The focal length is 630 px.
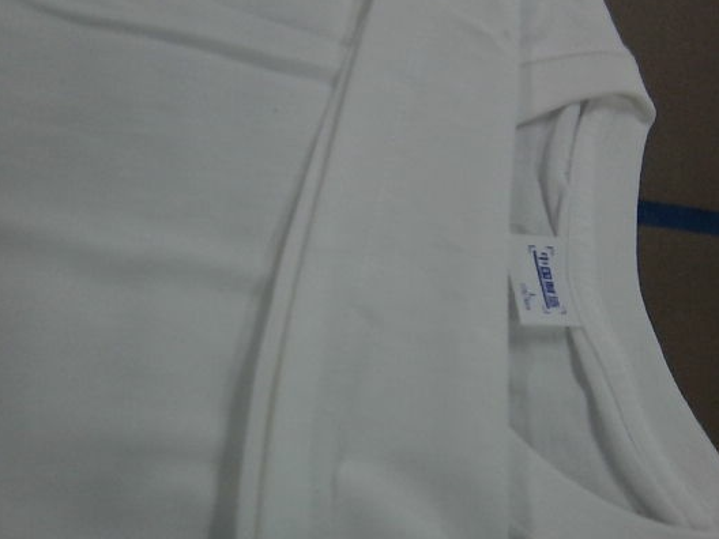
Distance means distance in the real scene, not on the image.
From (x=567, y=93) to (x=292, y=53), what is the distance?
0.102 metres

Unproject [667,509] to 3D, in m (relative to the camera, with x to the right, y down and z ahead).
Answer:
(0.091, 0.071, 0.179)

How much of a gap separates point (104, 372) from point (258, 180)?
0.065 metres

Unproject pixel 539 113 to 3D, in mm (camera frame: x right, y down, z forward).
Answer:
(64, -55, 223)

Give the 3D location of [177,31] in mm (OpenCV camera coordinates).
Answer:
(-53, -70, 190)

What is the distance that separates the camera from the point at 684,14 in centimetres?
27.1

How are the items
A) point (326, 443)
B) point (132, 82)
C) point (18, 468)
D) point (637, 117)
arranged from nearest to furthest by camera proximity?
point (18, 468), point (326, 443), point (132, 82), point (637, 117)

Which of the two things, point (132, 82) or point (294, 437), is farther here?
point (132, 82)

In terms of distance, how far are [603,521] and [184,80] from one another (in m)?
0.173

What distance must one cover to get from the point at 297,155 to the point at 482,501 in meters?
0.110

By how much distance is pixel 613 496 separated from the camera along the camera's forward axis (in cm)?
17.6

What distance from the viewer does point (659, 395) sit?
19.3cm

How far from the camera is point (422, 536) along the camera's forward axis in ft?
0.516

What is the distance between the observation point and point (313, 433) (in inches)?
6.23

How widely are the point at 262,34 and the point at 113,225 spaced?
0.260 ft

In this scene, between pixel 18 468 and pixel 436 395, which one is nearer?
pixel 18 468

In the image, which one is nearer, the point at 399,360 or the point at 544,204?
the point at 399,360

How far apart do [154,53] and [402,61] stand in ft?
0.257

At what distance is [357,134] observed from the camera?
195 millimetres

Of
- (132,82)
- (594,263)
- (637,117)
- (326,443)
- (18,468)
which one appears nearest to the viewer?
(18,468)

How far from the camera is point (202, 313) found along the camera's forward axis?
161mm

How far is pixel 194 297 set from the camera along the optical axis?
162 mm

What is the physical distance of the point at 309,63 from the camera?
20.1 centimetres
